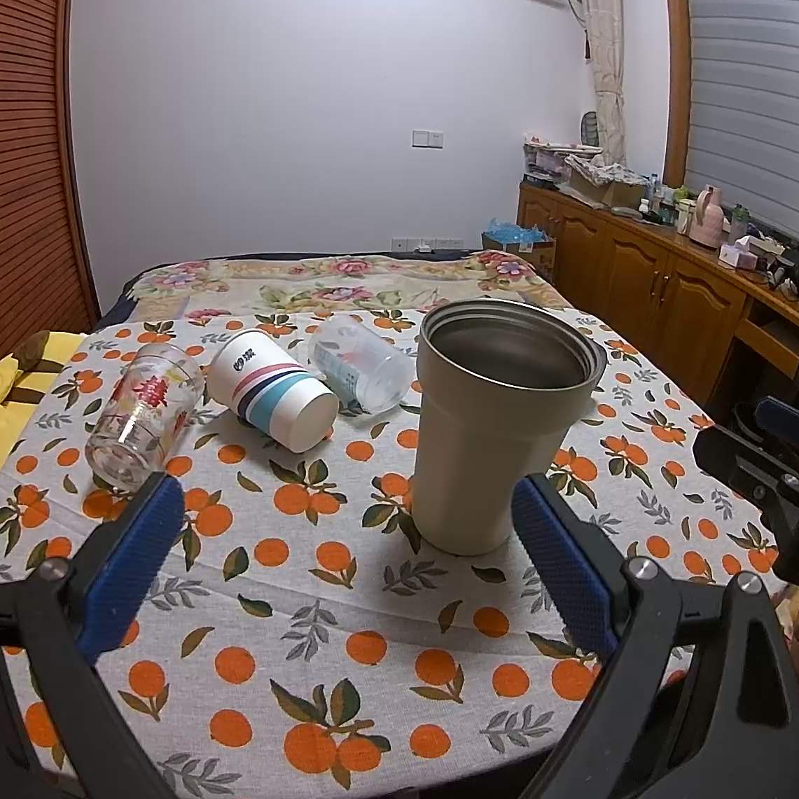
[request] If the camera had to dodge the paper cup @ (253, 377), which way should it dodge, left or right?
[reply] Right.
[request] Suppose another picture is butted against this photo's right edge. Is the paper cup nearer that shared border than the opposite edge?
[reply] No.
